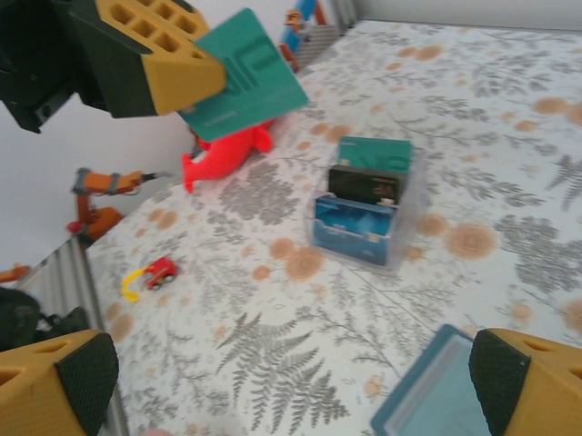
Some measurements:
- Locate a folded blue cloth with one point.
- not in view
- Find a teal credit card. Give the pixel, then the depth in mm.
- (244, 71), 182 mm
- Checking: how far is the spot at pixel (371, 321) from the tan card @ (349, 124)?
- tan card not visible
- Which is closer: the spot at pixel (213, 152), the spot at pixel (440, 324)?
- the spot at pixel (440, 324)
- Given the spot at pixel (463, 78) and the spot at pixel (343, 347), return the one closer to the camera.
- the spot at pixel (343, 347)
